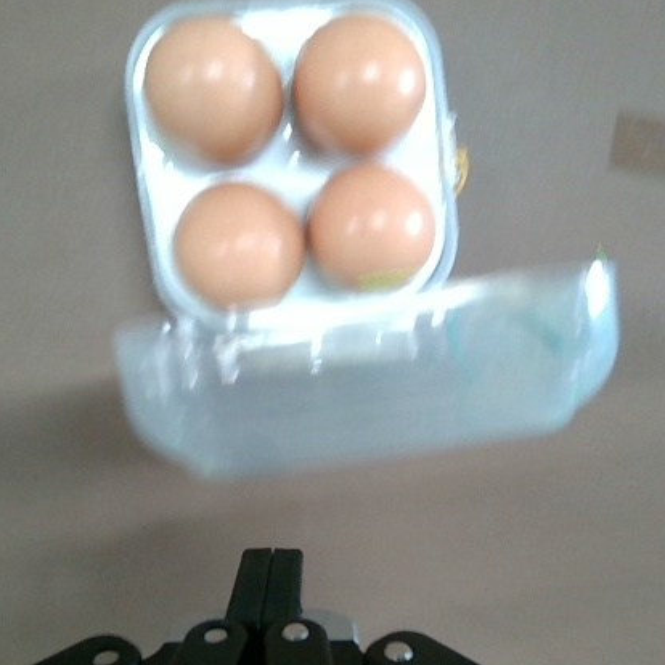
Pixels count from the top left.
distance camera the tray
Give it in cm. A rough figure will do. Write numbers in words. Twenty-one centimetres.
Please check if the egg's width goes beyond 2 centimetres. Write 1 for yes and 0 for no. 1
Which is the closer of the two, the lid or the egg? The egg.
